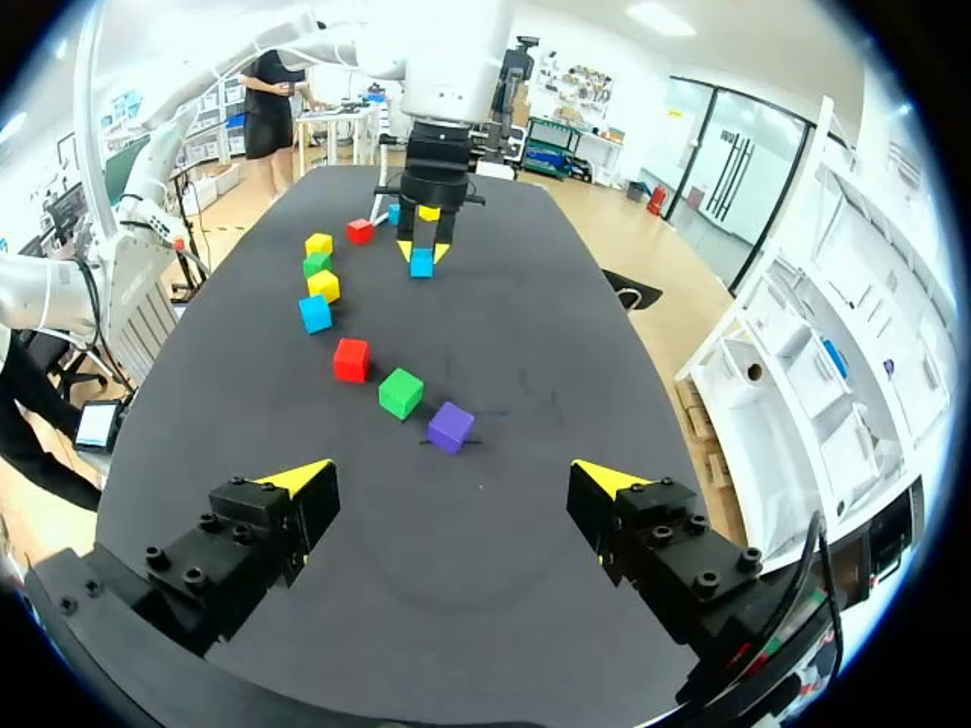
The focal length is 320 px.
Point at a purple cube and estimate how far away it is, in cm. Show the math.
Position in the image: (449, 426)
Endpoints: (438, 447), (462, 408)
Size in pixels = √((462 - 438)² + (447 - 408)²) = 46 px
Real size ≈ 4.1 cm
Depth = focal length · real size / size in pixels = 320 · 4.1 / 46 = 28.5 cm
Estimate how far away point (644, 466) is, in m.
0.288
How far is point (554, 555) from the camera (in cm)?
22.3
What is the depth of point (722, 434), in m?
1.115
